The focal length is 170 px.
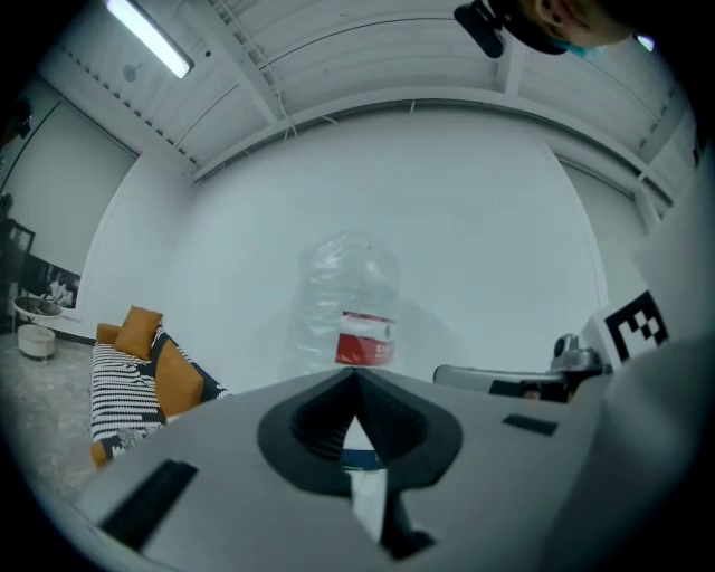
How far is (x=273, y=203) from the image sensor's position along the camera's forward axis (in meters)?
0.974

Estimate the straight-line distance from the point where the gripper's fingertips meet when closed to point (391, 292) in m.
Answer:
0.287

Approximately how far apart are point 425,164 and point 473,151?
0.333 metres

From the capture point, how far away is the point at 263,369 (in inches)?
25.43

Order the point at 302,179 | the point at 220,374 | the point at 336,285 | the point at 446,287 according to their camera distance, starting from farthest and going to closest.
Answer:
1. the point at 302,179
2. the point at 220,374
3. the point at 446,287
4. the point at 336,285

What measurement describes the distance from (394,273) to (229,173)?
2317mm

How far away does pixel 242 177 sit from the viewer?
1.301 meters

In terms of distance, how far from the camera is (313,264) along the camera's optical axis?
14.29 inches

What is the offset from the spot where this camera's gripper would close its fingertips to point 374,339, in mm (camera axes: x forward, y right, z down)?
(217, 27, 54)

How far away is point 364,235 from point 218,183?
2334mm

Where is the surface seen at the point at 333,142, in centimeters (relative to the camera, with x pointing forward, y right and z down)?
(103.3, -17.8, -107.3)

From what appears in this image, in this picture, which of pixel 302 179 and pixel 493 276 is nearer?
pixel 493 276

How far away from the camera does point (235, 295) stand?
2.706 ft

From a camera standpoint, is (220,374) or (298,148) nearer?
(220,374)

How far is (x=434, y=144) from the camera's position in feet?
2.554

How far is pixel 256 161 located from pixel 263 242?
1217 millimetres

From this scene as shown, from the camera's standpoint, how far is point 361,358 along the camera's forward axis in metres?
0.305

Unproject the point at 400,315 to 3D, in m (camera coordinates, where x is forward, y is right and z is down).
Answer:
(0.567, 0.149, 0.104)

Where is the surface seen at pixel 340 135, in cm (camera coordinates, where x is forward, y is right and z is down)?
(104.5, -13.2, -115.8)

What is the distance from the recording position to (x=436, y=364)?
48.7 cm

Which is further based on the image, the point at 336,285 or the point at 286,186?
the point at 286,186

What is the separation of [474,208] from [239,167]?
7.411 ft

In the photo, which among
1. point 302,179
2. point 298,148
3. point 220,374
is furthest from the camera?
point 298,148

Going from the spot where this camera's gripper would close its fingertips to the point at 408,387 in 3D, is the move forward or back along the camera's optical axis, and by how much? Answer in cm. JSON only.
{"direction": "back", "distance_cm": 3.8}

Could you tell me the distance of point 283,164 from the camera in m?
1.121

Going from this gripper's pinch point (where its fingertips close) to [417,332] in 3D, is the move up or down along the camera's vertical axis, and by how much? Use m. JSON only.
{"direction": "down", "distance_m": 0.103}

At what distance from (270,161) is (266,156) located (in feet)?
0.634
